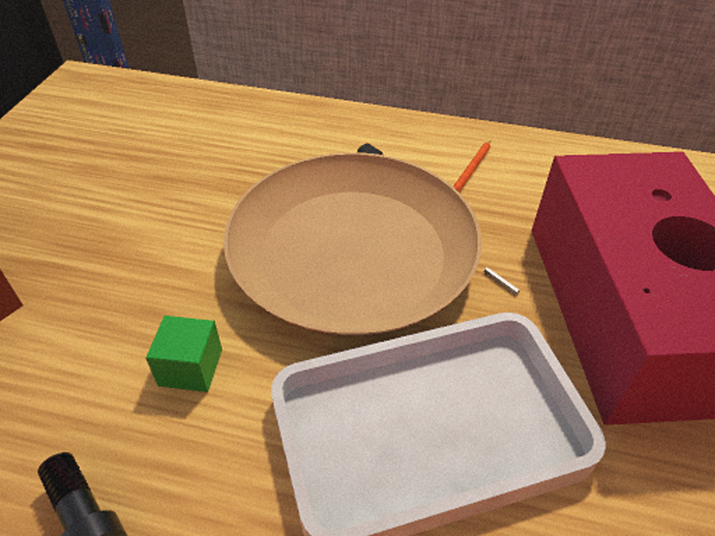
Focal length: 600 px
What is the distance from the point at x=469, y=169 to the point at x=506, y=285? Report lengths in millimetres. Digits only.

134

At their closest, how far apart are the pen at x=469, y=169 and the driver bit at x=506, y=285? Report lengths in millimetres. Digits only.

81

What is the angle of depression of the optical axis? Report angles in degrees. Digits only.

47

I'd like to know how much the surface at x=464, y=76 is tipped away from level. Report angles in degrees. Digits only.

90

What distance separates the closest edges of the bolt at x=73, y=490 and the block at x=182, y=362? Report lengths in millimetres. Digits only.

63

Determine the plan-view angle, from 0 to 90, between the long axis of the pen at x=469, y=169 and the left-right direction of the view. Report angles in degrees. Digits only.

60

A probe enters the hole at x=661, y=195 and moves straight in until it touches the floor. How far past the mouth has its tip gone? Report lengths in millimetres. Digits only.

4

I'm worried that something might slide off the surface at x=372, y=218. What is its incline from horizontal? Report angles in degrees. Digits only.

0

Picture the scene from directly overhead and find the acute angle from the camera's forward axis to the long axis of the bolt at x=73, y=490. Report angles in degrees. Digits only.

39

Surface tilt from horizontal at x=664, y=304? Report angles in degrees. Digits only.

0

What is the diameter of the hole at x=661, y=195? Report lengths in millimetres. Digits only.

13

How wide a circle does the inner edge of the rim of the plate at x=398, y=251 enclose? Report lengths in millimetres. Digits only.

187

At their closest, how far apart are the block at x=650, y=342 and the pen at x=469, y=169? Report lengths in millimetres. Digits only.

69

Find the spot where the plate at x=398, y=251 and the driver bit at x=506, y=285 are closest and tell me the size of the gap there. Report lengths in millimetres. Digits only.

18

